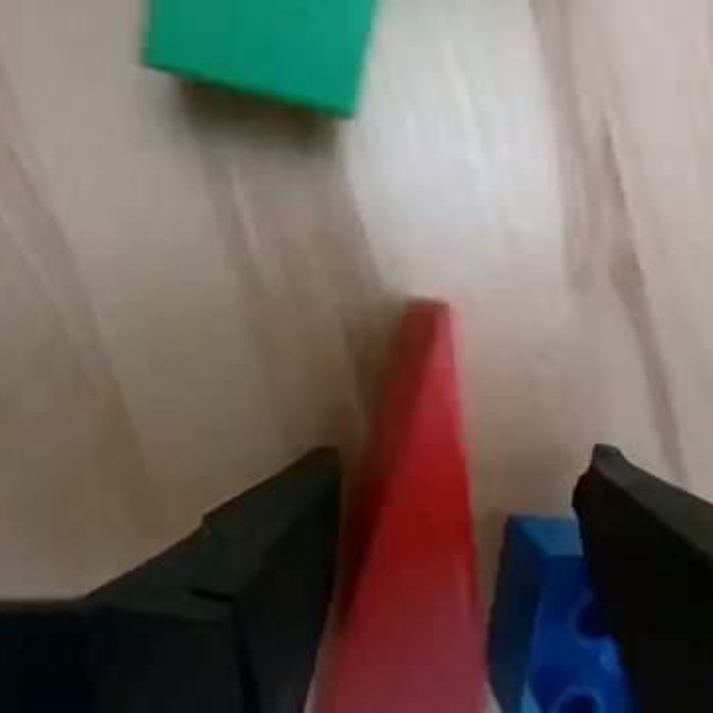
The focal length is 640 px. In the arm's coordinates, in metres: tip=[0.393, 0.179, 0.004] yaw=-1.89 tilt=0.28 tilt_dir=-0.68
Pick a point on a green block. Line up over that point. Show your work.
Green block: pixel (264, 48)
Spot straight below the gripper: (458, 459)
Offset right in the image ≈ -0.031 m
Offset up in the image ≈ 0.063 m
Image right, in the arm's axes = (cos(yaw), sin(yaw)) = (cos(-1.89), sin(-1.89)) = (-0.314, -0.949)
Image up, in the arm's axes = (-sin(yaw), cos(yaw)) = (0.949, -0.314)
Move = offset right · image right + offset up · image up = -0.031 · (-0.314, -0.949) + 0.063 · (0.949, -0.314) = (0.070, 0.010) m
Goal = tip + move = (0.393, 0.179) + (0.070, 0.010) = (0.463, 0.189) m
Distance to move = √(0.070² + 0.010²) = 0.071 m
Lined up before moving (within 0.02 m)? 0.071 ≥ 0.02, so no
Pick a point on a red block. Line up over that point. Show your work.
Red block: pixel (412, 517)
Spot straight below the gripper: (458, 459)
Offset right in the image ≈ -0.011 m
Offset up in the image ≈ -0.002 m
Image right, in the arm's axes = (cos(yaw), sin(yaw)) = (cos(-1.89), sin(-1.89)) = (-0.314, -0.949)
Image up, in the arm's axes = (-sin(yaw), cos(yaw)) = (0.949, -0.314)
Move = offset right · image right + offset up · image up = -0.011 · (-0.314, -0.949) + (-0.002) · (0.949, -0.314) = (0.002, 0.011) m
Goal = tip + move = (0.393, 0.179) + (0.002, 0.011) = (0.395, 0.190) m
Distance to move = √(0.002² + 0.011²) = 0.011 m
Lined up before moving (within 0.02 m)? 0.011 < 0.02, so yes
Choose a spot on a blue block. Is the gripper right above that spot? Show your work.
Blue block: pixel (539, 593)
Spot straight below the gripper: (458, 459)
Offset right in the image ≈ 0.010 m
Offset up in the image ≈ -0.017 m
Image right, in the arm's axes = (cos(yaw), sin(yaw)) = (cos(-1.89), sin(-1.89)) = (-0.314, -0.949)
Image up, in the arm's axes = (-sin(yaw), cos(yaw)) = (0.949, -0.314)
Move = offset right · image right + offset up · image up = 0.010 · (-0.314, -0.949) + (-0.017) · (0.949, -0.314) = (-0.019, -0.004) m
Goal = tip + move = (0.393, 0.179) + (-0.019, -0.004) = (0.374, 0.175) m
Distance to move = √((-0.019)² + (-0.004)²) = 0.019 m
Lined up (within 0.02 m)? 0.019 < 0.02, so yes
